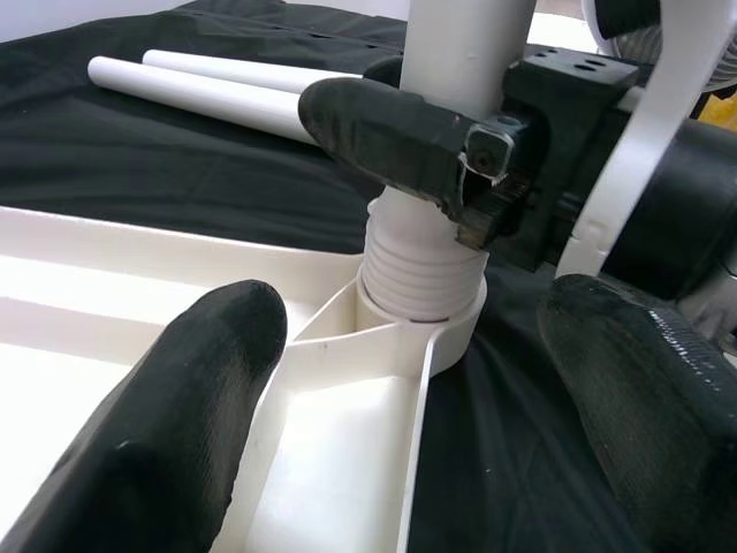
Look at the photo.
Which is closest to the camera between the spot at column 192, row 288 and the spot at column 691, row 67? spot at column 691, row 67
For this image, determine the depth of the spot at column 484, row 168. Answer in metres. 0.11
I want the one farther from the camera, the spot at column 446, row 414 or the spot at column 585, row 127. spot at column 446, row 414
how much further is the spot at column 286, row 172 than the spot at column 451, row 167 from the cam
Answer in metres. 0.19
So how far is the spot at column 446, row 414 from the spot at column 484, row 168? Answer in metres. 0.11
